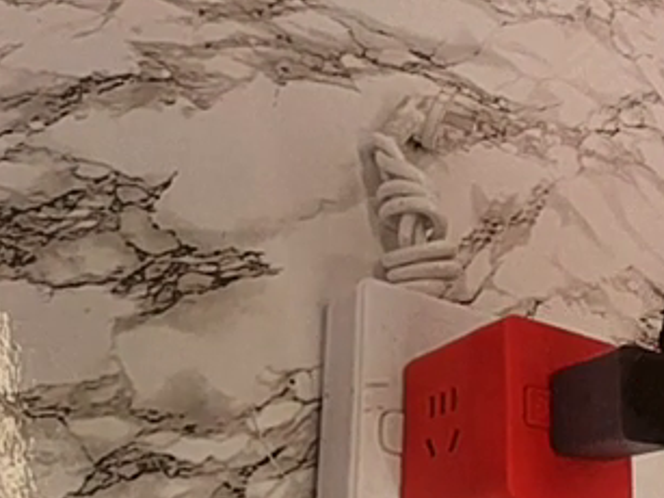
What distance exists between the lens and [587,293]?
39.4 cm

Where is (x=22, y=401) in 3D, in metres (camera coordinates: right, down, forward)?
(-0.105, 0.050, 0.228)

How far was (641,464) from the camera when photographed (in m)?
0.363

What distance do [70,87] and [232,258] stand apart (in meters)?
0.101

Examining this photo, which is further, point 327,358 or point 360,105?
point 360,105

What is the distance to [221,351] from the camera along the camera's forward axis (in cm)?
27.3

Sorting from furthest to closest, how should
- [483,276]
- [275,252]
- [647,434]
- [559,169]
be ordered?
[559,169], [483,276], [275,252], [647,434]

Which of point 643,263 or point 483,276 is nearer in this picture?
point 483,276

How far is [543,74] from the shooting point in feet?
1.540

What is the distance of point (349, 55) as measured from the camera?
0.380 m

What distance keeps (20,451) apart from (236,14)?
0.236 m

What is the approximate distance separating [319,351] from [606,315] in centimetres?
19.2

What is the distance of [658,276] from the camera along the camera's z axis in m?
0.441

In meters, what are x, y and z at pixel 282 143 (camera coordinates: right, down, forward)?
(-0.022, -0.048, 0.331)

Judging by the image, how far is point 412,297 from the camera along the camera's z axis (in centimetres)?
28.7

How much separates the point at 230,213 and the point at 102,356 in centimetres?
8.4

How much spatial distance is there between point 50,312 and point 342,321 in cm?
11.1

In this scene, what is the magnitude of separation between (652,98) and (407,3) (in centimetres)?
23.6

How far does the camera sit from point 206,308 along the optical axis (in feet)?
0.911

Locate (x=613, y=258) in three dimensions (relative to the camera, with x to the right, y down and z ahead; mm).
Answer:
(170, 2, 421)

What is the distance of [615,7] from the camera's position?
0.582 m

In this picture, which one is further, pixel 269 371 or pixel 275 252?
pixel 275 252

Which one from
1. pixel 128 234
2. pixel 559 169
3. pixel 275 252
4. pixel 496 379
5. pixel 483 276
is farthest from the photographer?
pixel 559 169
